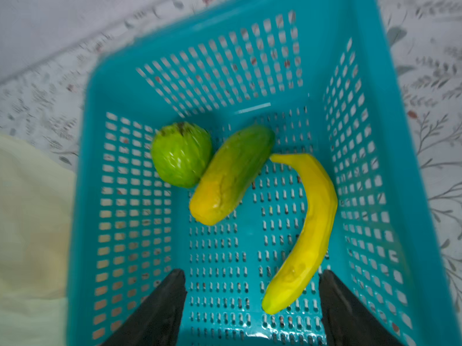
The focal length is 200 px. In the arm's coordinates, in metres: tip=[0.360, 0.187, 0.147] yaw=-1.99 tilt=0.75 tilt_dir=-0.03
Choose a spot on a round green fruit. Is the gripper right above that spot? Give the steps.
Round green fruit: at (181, 144)
Spot straight below the gripper: (290, 244)
Gap right in the image ≈ -0.094 m
Gap up in the image ≈ 0.095 m
Image right, in the arm's axes = (cos(yaw), sin(yaw)) = (cos(-1.99), sin(-1.99)) = (-0.407, -0.913)
Image up, in the arm's axes = (-sin(yaw), cos(yaw)) = (0.913, -0.407)
Move = gap right × image right + gap up × image up = -0.094 × (-0.407, -0.913) + 0.095 × (0.913, -0.407) = (0.125, 0.047) m
Target = tip + move = (0.360, 0.187) + (0.125, 0.047) = (0.485, 0.234) m
Length of the move = √(0.125² + 0.047²) = 0.134 m
Lined up (within 0.02 m)? 0.134 ≥ 0.02, so no
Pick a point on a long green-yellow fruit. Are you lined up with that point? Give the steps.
Long green-yellow fruit: at (302, 263)
Spot straight below the gripper: (290, 244)
Gap right in the image ≈ 0.014 m
Gap up in the image ≈ -0.011 m
Image right, in the arm's axes = (cos(yaw), sin(yaw)) = (cos(-1.99), sin(-1.99)) = (-0.407, -0.913)
Image up, in the arm's axes = (-sin(yaw), cos(yaw)) = (0.913, -0.407)
Move = gap right × image right + gap up × image up = 0.014 × (-0.407, -0.913) + (-0.011) × (0.913, -0.407) = (-0.016, -0.008) m
Target = tip + move = (0.360, 0.187) + (-0.016, -0.008) = (0.344, 0.179) m
Length of the move = √((-0.016)² + (-0.008)²) = 0.018 m
Lined up (within 0.02 m)? 0.018 < 0.02, so yes
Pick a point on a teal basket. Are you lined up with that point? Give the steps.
Teal basket: at (286, 64)
Spot straight below the gripper: (290, 244)
Gap right in the image ≈ 0.011 m (measured in the arm's xy plane; from this camera angle, the point appears left of the landing spot)
Gap up in the image ≈ 0.171 m
Image right, in the arm's axes = (cos(yaw), sin(yaw)) = (cos(-1.99), sin(-1.99)) = (-0.407, -0.913)
Image up, in the arm's axes = (-sin(yaw), cos(yaw)) = (0.913, -0.407)
Move = gap right × image right + gap up × image up = 0.011 × (-0.407, -0.913) + 0.171 × (0.913, -0.407) = (0.152, -0.080) m
Target = tip + move = (0.360, 0.187) + (0.152, -0.080) = (0.512, 0.107) m
Length of the move = √(0.152² + (-0.080)²) = 0.172 m
Lined up (within 0.02 m)? 0.172 ≥ 0.02, so no
